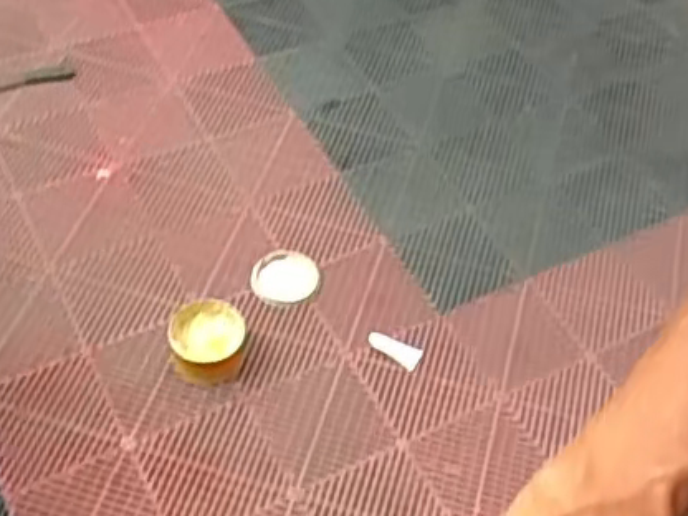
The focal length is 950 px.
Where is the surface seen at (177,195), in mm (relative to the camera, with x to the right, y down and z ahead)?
(-340, -127, 1951)

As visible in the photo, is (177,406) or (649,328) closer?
(177,406)

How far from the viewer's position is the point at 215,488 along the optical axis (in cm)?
152.5

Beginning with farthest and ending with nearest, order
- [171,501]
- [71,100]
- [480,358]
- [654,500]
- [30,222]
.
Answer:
[71,100] → [30,222] → [480,358] → [171,501] → [654,500]

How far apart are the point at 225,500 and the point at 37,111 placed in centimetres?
108.8

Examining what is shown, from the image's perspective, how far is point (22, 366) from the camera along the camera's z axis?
5.513 feet

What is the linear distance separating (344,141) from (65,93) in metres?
0.67

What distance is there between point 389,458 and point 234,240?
55.7 cm

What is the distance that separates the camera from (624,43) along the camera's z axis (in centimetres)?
239.2

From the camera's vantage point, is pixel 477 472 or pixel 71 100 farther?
pixel 71 100

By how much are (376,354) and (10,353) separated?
648 mm

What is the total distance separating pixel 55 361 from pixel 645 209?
1.26m

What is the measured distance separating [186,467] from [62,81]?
3.579ft

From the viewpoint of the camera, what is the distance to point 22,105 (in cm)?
217.2

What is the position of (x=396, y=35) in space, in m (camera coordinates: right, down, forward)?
(0.127, -0.542, 2.306)

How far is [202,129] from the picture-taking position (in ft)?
6.91

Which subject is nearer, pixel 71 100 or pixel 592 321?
pixel 592 321

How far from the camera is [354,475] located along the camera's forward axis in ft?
5.07

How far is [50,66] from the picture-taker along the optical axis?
87.99 inches

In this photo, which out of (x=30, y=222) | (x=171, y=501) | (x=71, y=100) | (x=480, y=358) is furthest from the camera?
(x=71, y=100)

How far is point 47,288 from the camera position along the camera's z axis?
1.77 m

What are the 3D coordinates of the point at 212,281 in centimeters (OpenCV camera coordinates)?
(-25.1, 4.6, 182.1)

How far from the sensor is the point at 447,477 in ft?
5.08
